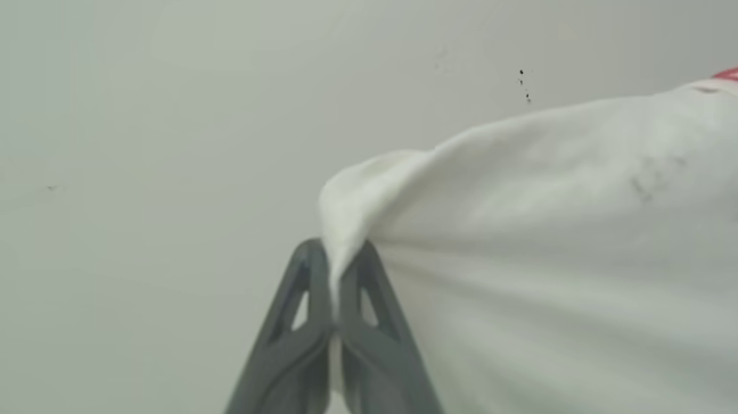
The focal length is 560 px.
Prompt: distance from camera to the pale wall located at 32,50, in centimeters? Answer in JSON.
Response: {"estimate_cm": 55.4}

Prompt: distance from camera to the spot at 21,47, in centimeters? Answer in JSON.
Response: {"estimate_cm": 55.3}

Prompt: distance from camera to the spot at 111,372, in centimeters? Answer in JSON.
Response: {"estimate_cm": 58.1}

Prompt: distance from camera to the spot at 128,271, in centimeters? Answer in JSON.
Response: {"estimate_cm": 57.3}

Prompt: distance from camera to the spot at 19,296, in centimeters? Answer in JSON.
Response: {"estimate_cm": 57.1}

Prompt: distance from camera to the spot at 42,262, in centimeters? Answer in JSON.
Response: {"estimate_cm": 56.9}

